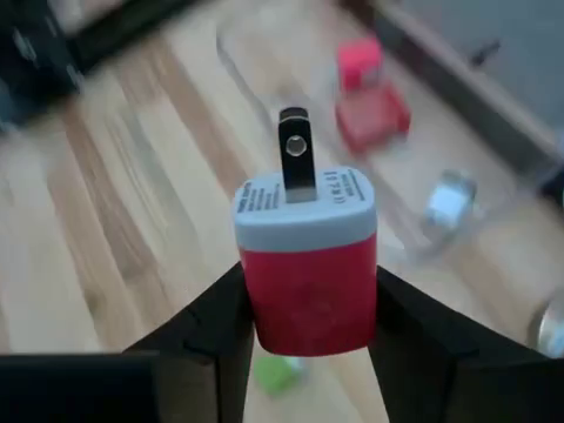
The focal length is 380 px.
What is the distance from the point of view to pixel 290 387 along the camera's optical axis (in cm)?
30.5

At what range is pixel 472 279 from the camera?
12.05 inches

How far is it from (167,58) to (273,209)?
0.459 metres

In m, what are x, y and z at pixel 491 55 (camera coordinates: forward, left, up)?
(0.375, -0.203, 0.151)

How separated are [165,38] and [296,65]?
0.615ft

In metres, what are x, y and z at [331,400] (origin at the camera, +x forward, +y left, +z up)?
(0.295, -0.038, -0.146)

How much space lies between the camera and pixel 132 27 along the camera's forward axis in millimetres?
487

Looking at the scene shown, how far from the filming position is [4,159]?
0.468 meters

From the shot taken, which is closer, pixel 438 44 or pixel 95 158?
pixel 438 44

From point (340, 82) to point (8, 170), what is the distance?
0.410m

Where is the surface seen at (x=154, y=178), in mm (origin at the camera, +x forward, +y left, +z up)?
(409, 138, 36)

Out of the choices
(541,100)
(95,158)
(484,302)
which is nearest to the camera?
(484,302)

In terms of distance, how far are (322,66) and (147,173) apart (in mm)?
223

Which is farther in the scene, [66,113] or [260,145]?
[66,113]

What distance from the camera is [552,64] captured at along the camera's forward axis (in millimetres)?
358

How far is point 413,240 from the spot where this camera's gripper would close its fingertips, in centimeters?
24.0

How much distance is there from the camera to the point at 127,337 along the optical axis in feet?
1.142

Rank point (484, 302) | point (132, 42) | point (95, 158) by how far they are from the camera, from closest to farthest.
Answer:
point (484, 302)
point (95, 158)
point (132, 42)

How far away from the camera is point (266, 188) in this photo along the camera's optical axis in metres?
0.090

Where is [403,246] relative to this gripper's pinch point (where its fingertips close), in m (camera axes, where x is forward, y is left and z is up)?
(0.217, -0.095, -0.010)

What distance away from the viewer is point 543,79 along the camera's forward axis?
13.88 inches

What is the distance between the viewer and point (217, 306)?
76mm

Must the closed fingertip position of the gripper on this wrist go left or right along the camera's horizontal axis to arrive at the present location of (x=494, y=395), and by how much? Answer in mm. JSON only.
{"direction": "right", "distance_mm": 20}

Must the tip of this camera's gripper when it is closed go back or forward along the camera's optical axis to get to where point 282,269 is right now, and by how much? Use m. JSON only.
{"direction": "back", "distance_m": 0.031}

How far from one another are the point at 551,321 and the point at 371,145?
0.196 metres

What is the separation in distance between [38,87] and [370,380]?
0.501m

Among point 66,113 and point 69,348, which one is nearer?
point 69,348
